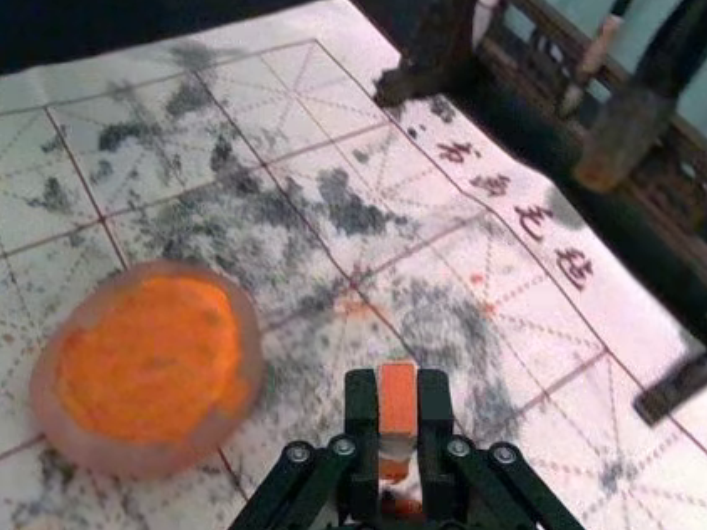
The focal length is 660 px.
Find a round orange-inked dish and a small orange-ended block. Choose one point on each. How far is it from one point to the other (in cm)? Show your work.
Round orange-inked dish: at (146, 378), depth: about 28.3 cm
Small orange-ended block: at (396, 374), depth: about 16.0 cm
Gap across the image: about 10.9 cm
Depth gap = 28.3 - 16.0 = 12.3 cm
Straight-line distance = sqrt(gap across the image^2 + depth gap^2) = sqrt(10.9^2 + 12.3^2) = 16.4 cm
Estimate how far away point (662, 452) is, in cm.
31.1
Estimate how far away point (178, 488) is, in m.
0.268
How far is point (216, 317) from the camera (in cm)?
30.9
